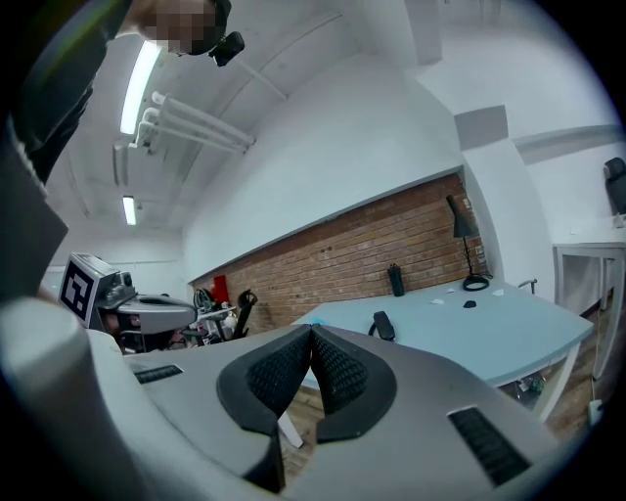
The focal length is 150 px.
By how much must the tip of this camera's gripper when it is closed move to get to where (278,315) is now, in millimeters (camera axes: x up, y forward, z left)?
(-694, 1450, 375)

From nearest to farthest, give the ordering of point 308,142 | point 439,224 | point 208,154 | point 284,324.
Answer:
point 439,224
point 308,142
point 284,324
point 208,154

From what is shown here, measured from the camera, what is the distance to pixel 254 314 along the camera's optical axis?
180.4 cm

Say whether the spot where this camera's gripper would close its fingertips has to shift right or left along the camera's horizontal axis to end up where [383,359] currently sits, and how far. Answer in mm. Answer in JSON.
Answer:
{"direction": "right", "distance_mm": 45}

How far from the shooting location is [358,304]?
37.31 inches

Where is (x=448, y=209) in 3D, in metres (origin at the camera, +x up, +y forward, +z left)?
(0.254, 0.741, -0.881)

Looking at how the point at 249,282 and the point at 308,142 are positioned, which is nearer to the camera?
the point at 308,142

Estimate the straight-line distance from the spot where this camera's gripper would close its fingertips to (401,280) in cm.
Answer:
95.3

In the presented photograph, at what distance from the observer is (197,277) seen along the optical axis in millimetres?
2763

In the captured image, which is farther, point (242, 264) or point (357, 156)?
point (242, 264)

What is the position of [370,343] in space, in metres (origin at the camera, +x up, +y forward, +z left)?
(-0.061, 0.082, -0.037)

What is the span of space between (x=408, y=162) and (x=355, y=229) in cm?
58.5

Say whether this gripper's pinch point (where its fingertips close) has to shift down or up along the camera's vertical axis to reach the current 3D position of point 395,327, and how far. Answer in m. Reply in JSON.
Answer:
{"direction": "down", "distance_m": 0.270}

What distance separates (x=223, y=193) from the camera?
198.8cm

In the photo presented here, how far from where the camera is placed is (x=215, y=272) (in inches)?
95.16

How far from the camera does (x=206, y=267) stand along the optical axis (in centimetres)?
237.8

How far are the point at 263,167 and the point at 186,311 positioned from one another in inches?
65.93

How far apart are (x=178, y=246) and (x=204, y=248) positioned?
220.7 cm

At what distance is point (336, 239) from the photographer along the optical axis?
118.0cm

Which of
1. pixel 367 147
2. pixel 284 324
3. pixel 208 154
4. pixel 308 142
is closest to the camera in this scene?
pixel 367 147

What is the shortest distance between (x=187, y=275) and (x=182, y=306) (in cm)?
449.6

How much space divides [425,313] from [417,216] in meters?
0.63

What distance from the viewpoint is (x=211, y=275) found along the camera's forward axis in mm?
2538

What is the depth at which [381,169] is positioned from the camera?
0.84m

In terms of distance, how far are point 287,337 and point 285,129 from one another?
1815 millimetres

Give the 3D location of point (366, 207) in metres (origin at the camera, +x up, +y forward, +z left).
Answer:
(0.307, 1.046, -0.403)

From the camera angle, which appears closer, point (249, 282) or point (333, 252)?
point (333, 252)
